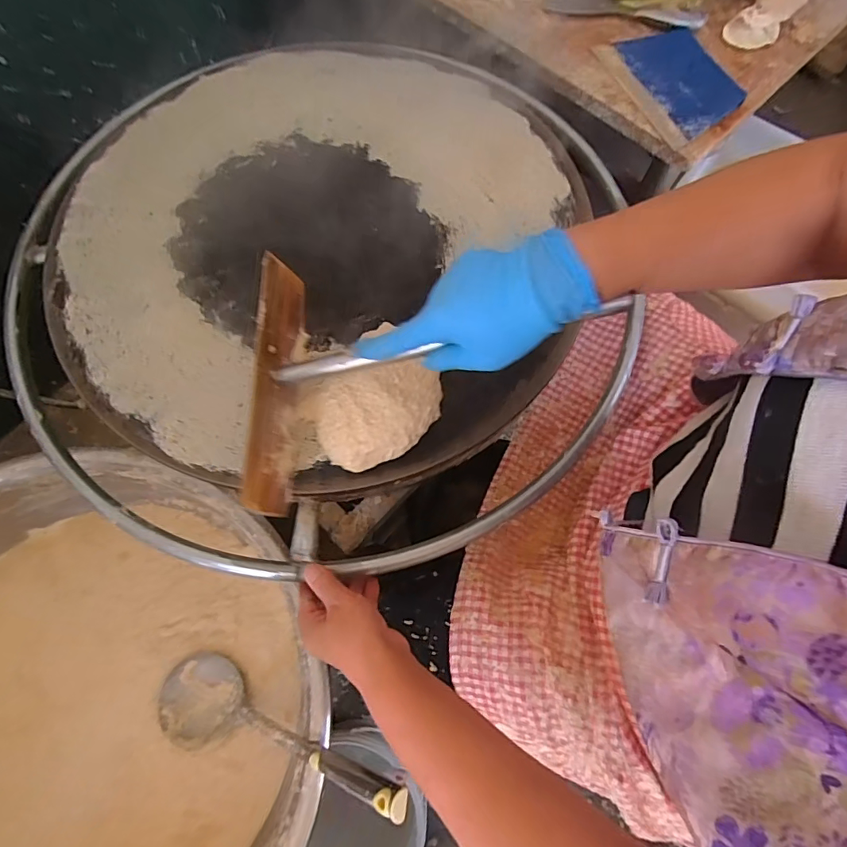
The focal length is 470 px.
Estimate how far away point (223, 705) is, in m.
0.476
